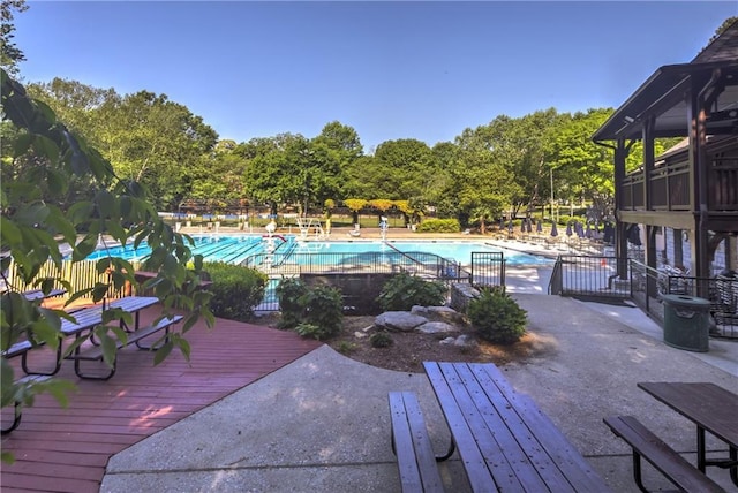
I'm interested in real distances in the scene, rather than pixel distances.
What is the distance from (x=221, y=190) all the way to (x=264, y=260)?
81.7 feet

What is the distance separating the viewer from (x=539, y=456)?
2.17m

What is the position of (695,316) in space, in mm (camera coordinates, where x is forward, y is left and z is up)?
(5824, -4876, -1041)

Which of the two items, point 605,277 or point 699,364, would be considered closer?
point 699,364

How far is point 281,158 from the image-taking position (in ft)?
123

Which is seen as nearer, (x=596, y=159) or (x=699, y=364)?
(x=699, y=364)

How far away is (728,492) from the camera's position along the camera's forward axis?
8.96 ft

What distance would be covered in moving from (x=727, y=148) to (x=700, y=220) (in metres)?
1.85

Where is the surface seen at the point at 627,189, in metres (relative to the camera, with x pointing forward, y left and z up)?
(11.84, -7.85, 1.73)

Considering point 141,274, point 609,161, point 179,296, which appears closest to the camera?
point 179,296

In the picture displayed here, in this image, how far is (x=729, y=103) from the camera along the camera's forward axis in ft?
32.0

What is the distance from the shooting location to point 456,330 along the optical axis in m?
6.35

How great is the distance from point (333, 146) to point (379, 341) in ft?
157

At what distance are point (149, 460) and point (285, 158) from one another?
1442 inches

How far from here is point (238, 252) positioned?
24.1 meters

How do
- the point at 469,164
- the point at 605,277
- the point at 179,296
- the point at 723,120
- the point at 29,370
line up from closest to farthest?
the point at 179,296 → the point at 29,370 → the point at 723,120 → the point at 605,277 → the point at 469,164

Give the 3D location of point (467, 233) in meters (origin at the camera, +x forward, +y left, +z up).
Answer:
(33.06, -8.35, 1.12)

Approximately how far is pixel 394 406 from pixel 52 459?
2679 mm

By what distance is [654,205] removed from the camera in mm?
9719

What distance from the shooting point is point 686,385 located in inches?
112

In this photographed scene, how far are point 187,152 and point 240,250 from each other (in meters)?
21.1

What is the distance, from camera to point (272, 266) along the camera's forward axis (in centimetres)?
1492

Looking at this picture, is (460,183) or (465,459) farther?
(460,183)
